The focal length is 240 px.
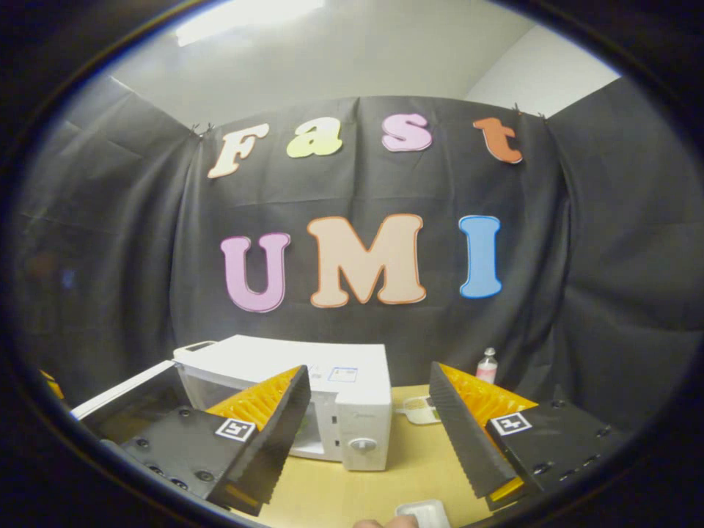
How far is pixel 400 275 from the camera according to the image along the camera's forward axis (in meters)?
0.747

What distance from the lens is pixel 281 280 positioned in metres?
0.787

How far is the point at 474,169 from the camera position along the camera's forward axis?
2.436ft

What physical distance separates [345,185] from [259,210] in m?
0.332

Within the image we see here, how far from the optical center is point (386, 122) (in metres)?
0.803

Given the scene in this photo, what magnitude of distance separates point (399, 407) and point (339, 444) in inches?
14.26

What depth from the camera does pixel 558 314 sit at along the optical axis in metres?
0.674

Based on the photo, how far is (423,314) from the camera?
28.91 inches

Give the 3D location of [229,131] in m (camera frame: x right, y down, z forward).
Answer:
(-0.621, -0.743, 0.880)

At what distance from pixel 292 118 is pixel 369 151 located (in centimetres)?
42.9

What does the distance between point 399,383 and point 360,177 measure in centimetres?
84.0

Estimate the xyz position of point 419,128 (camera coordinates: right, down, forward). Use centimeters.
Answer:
(26.4, -62.5, 78.2)

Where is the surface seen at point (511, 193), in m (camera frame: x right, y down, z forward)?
(0.609, -0.313, 0.723)

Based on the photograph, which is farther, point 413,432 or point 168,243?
point 168,243

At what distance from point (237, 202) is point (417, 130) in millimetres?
783

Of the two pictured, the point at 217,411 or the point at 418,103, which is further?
the point at 418,103

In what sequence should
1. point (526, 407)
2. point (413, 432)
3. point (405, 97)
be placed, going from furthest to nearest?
1. point (405, 97)
2. point (413, 432)
3. point (526, 407)

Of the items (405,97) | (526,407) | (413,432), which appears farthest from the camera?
(405,97)

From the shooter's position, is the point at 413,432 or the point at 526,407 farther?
the point at 413,432

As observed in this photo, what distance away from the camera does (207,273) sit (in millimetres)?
792

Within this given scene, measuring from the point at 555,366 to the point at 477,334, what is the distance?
483 mm

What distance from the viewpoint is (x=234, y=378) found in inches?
12.79

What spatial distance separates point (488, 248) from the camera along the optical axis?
72.2 centimetres
